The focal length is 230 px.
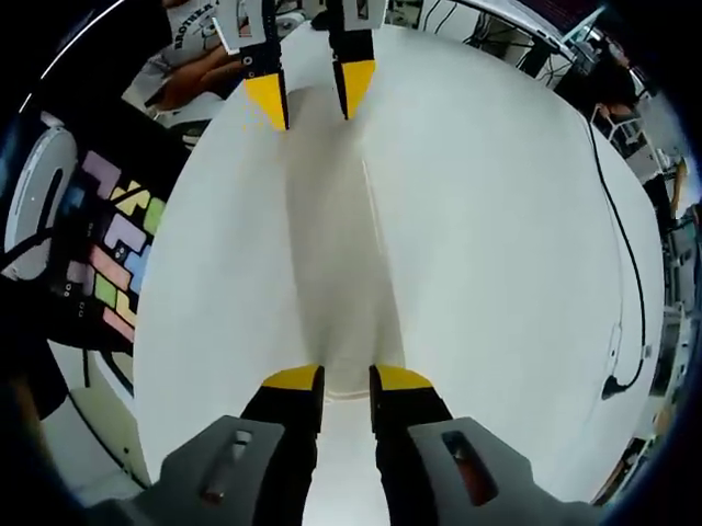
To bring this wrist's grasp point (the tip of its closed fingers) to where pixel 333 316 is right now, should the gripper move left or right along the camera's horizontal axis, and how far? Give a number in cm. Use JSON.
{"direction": "left", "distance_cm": 2.0}

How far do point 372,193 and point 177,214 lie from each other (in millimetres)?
181

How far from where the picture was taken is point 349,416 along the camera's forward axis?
0.464 feet

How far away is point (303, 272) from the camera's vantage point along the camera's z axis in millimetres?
156

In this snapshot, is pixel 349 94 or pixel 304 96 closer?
pixel 349 94

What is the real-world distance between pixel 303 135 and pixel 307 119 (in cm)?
1.9

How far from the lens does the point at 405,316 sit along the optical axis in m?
0.155

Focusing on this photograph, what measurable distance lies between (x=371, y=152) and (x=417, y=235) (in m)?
0.080

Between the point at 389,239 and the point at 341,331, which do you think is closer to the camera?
the point at 341,331

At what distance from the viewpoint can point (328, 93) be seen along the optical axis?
0.626ft

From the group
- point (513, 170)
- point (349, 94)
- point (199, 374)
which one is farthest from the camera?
point (513, 170)

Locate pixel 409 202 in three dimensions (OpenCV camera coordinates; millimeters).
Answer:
(48, -47, 170)

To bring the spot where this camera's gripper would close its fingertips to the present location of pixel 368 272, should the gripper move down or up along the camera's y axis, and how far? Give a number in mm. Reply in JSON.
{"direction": "up", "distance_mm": 49}

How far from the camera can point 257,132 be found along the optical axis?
0.187 metres

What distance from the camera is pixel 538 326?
15.0 centimetres

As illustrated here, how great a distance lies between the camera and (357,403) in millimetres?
144

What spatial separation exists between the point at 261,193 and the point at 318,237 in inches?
2.64

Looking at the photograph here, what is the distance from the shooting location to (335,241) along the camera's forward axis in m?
0.151

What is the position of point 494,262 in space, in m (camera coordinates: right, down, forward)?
(0.119, -0.001, 0.161)

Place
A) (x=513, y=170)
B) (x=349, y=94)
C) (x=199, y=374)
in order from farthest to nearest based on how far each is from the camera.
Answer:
(x=513, y=170) → (x=199, y=374) → (x=349, y=94)

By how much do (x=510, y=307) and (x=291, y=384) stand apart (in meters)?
0.173

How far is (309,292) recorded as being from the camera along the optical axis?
0.150 meters

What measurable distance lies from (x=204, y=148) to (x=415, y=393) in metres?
0.268

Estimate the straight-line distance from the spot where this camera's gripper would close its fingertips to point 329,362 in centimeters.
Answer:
2.4

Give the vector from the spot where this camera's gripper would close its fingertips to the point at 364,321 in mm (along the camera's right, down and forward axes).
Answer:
(-1, -20, 10)

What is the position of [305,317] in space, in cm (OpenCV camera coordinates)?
(-2.9, 3.7, 15.2)

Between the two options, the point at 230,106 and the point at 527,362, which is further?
the point at 230,106
